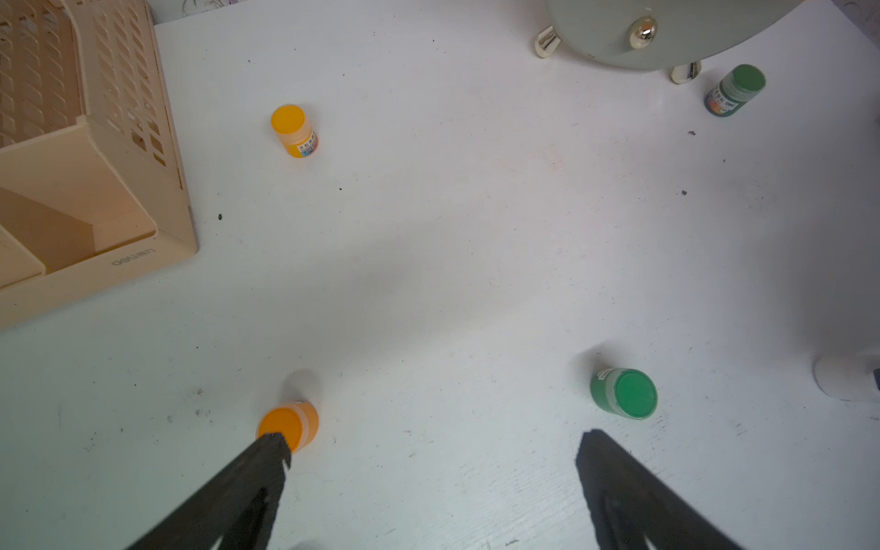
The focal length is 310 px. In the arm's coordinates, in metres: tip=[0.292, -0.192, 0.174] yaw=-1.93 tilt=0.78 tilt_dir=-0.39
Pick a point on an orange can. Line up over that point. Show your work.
Orange can: at (291, 420)
Where the gripper would land: (430, 402)
Gap right in the image: about -0.097 m
Gap up in the image: about -0.009 m
Image right, in the arm's axes = (cos(yaw), sin(yaw)) = (cos(-1.93), sin(-1.93)) = (-0.352, -0.936)
Image up, in the arm's axes = (-sin(yaw), cos(yaw)) = (0.936, -0.352)
Move = gap right * image right + gap up * image up = -0.097 * (-0.352, -0.936) + (-0.009) * (0.936, -0.352) = (0.026, 0.094) m
New position = tip + move = (0.292, -0.192) + (0.026, 0.094) = (0.318, -0.098) m
Length of the move = sqrt(0.026^2 + 0.094^2) = 0.098 m
Lined up to begin with (within 0.02 m)? 0.098 >= 0.02, so no
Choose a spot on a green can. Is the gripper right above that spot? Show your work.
Green can: at (621, 388)
Where the gripper would land: (430, 402)
Gap right in the image: about 0.141 m
Gap up in the image: about 0.010 m
Image right, in the arm's axes = (cos(yaw), sin(yaw)) = (cos(-1.93), sin(-1.93)) = (-0.352, -0.936)
Image up, in the arm's axes = (-sin(yaw), cos(yaw)) = (0.936, -0.352)
Move = gap right * image right + gap up * image up = 0.141 * (-0.352, -0.936) + 0.010 * (0.936, -0.352) = (-0.040, -0.135) m
New position = tip + move = (0.292, -0.192) + (-0.040, -0.135) = (0.252, -0.327) m
Length of the move = sqrt((-0.040)^2 + (-0.135)^2) = 0.141 m
Lined up (within 0.02 m)? 0.141 >= 0.02, so no
